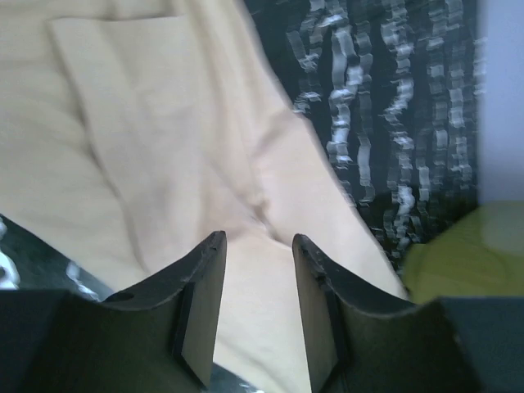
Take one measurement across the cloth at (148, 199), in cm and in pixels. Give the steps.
True size ≈ 22.8 cm
Opposite edges: (59, 250), (296, 115)
Size in pixels = √((296 - 59)² + (250 - 115)²) = 273 px
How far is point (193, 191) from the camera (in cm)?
25.8
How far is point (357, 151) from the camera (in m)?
0.38
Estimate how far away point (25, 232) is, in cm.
19.5
